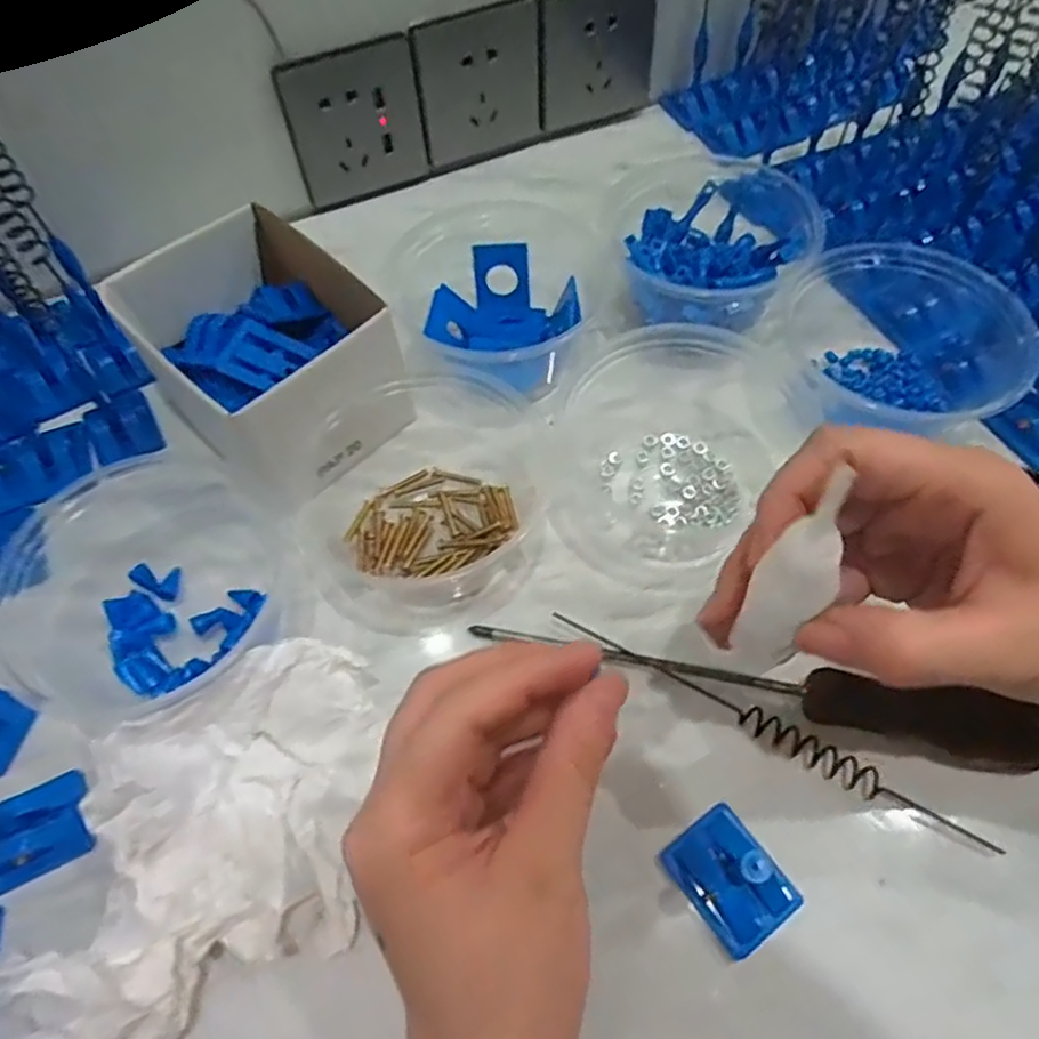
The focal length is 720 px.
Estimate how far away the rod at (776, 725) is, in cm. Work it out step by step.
Endpoints: (552, 617), (1003, 853)
True span ≈ 21.4 cm
Span in the image = sqrt((1003 - 552)^2 + (853 - 617)^2) = 509 px
Depth = focal length * true span / span in the image = 720 * 21.4 / 509 = 30.3 cm
